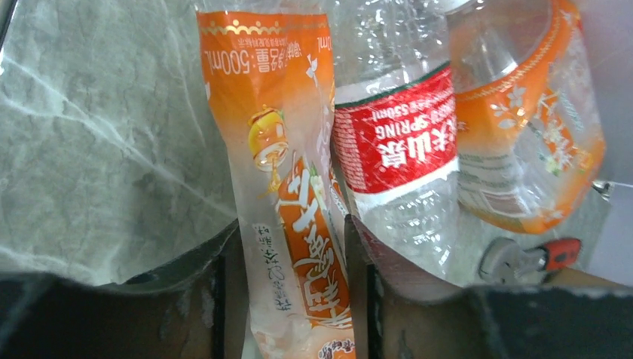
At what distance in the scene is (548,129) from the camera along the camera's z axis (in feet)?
0.631

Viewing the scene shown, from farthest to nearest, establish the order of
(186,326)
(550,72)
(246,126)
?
(550,72)
(246,126)
(186,326)

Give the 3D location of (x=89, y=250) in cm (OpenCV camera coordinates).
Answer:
(-9.6, 3.0, 13.6)

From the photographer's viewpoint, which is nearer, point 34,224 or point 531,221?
point 34,224

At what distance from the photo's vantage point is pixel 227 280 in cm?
9.2

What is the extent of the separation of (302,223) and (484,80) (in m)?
0.124

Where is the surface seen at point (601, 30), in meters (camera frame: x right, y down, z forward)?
(0.173, -0.090, 0.196)

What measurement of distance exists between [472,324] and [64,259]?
6.12 inches

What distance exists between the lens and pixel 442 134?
154mm

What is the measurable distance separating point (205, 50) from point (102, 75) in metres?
0.067

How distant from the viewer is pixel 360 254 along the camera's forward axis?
0.327 feet

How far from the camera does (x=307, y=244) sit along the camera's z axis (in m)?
0.110

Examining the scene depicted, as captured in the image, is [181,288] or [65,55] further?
[65,55]

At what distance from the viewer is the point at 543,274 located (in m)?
0.419

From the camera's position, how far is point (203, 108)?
0.490 feet

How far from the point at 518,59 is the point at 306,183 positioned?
0.133m

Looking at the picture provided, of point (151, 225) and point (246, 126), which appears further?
point (151, 225)

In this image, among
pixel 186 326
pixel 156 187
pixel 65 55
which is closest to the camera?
pixel 186 326

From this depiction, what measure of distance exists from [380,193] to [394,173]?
0.43 inches

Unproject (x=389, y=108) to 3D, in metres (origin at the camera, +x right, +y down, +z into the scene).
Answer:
(0.031, -0.030, 0.137)

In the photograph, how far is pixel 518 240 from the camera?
356 millimetres

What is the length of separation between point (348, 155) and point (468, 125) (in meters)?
0.076

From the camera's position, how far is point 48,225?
0.416 ft
